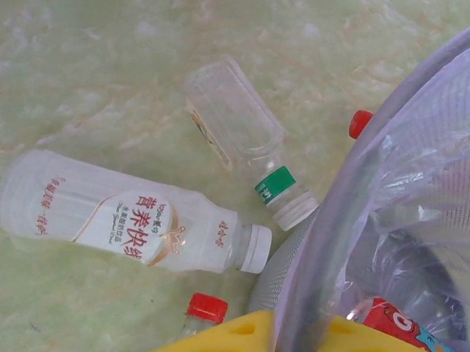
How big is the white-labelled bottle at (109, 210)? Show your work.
Physical size ~ 20.2 cm
Edge pixels: (0, 186), (269, 246)
Size in the image = sqrt((269 - 0)**2 + (246 - 186)**2) = 276 px
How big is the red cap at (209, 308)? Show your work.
Physical size ~ 3.0 cm
Edge pixels: (189, 302), (225, 313)
Size in the image = sqrt((225 - 189)**2 + (313 - 302)**2) = 38 px
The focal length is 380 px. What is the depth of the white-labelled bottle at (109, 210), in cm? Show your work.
Depth = focal length * physical size / size in the image = 380 * 20.2 / 276 = 27.8 cm
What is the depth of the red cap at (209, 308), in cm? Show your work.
Depth = focal length * physical size / size in the image = 380 * 3.0 / 38 = 30.0 cm
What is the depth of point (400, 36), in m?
0.469
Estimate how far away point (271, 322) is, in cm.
8.3
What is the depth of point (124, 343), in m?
0.305
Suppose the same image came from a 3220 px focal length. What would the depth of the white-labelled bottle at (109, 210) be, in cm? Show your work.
Depth = focal length * physical size / size in the image = 3220 * 20.2 / 276 = 235.7 cm
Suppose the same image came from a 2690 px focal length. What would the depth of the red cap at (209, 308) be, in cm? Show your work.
Depth = focal length * physical size / size in the image = 2690 * 3.0 / 38 = 212.4 cm
